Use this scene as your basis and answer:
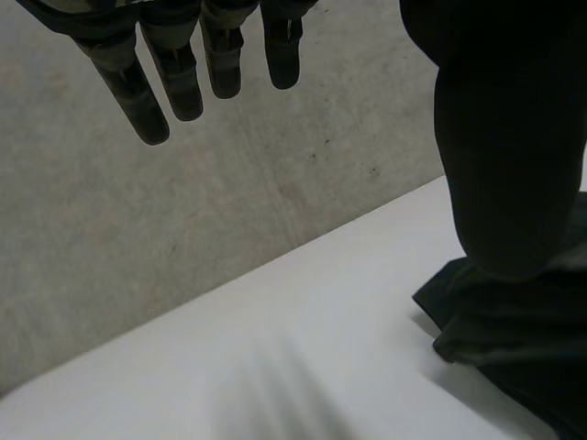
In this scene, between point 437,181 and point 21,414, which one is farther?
point 437,181

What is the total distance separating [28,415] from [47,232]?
0.26m

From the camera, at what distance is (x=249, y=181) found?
2.170 ft

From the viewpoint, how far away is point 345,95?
27.43 inches

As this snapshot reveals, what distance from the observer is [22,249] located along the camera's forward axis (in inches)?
22.07

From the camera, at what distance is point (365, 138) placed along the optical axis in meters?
0.72

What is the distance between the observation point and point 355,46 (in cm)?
68.8

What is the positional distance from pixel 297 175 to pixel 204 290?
0.28 metres

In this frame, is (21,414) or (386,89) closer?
(21,414)

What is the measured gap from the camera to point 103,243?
1.958ft

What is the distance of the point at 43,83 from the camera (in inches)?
21.14

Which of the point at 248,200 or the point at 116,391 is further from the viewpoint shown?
the point at 248,200

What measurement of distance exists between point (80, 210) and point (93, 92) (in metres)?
0.19

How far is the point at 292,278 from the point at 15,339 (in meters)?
0.46

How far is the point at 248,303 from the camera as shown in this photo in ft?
1.83

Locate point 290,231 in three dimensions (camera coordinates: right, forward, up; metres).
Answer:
(-0.008, 0.701, -0.016)

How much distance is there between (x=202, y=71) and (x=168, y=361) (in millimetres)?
460

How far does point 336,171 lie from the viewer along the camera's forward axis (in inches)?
28.11

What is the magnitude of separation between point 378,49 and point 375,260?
1.425 feet

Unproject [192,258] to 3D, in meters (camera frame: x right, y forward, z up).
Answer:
(-0.184, 0.648, -0.063)

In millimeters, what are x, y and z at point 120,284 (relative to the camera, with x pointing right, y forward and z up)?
(-298, 615, -106)
